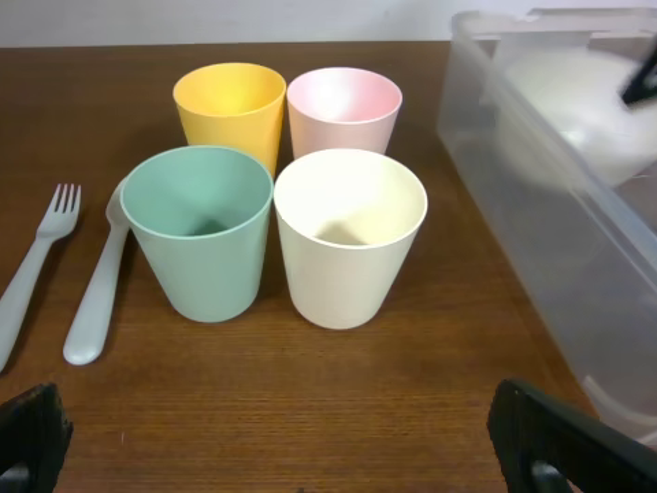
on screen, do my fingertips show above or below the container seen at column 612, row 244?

Below

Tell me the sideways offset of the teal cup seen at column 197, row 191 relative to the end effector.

5.2 cm left

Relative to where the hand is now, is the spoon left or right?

Left

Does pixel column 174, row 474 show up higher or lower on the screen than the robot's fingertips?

Lower

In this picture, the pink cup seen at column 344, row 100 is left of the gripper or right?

Right

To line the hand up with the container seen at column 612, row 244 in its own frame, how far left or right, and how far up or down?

16.1 cm right and 2.1 cm down

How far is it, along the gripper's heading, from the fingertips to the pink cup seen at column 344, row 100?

27.5 cm

